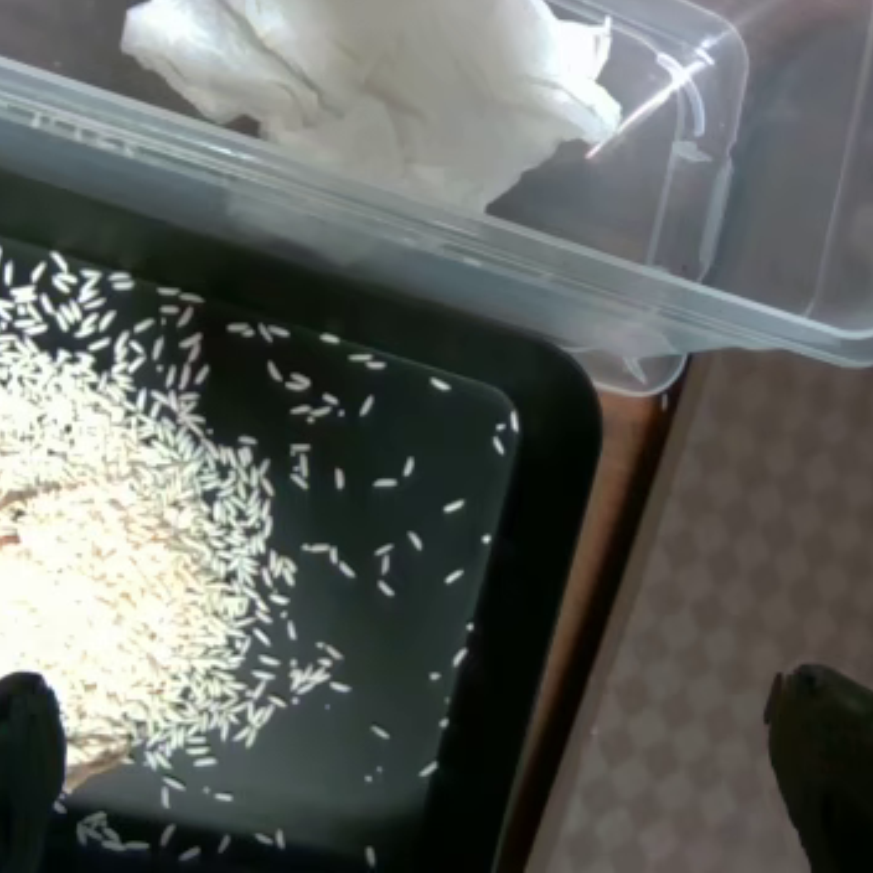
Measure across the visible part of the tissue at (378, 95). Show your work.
Real span ≈ 12.8 cm
Endpoints: (184, 95), (608, 95)
Apparent span = 608 - 184 = 424 px
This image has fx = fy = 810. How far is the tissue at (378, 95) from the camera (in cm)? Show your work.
Distance from the camera = focal length · real span / apparent span = 810 · 12.8 / 424 = 24.5 cm
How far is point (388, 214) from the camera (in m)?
0.156
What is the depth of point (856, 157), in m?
0.213
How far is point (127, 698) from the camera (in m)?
0.240
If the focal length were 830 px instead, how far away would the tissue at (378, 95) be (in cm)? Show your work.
Distance from the camera = focal length · real span / apparent span = 830 · 12.8 / 424 = 25.1 cm
